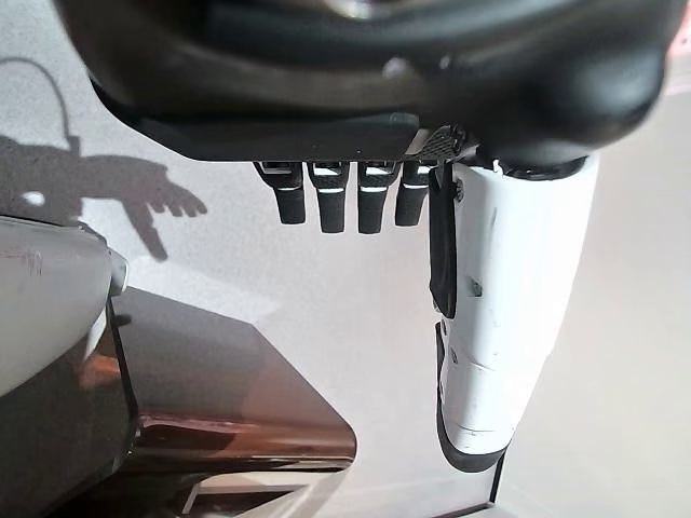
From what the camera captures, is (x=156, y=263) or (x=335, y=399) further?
(x=335, y=399)

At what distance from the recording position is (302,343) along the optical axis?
83.9 cm

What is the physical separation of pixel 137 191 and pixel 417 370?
3.175ft

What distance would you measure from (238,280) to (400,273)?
20.29 inches

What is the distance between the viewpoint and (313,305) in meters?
0.85

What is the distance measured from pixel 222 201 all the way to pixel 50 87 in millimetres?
285

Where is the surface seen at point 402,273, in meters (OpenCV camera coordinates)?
(0.143, 0.062, 1.072)

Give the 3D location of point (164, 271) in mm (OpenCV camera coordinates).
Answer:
(-334, 31, 613)

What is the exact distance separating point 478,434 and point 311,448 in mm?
323

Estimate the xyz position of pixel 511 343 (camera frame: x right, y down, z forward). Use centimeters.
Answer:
(3.9, 2.3, 8.8)

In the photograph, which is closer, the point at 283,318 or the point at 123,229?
the point at 123,229

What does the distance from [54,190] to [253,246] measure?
0.32m

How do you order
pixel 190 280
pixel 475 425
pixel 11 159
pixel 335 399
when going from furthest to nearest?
pixel 335 399 → pixel 190 280 → pixel 11 159 → pixel 475 425

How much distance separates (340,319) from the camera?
3.008 feet

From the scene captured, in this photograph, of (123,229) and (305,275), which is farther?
(305,275)

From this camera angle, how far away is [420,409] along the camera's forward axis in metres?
1.22

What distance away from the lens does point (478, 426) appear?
4.19 inches

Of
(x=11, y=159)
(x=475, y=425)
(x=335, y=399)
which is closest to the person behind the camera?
(x=475, y=425)

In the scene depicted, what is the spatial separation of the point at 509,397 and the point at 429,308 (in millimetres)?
1121

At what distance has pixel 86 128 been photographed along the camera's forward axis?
51.8 cm

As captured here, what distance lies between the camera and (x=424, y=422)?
1.25 metres

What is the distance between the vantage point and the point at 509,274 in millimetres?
79

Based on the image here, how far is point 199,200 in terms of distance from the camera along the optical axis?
64.0 centimetres
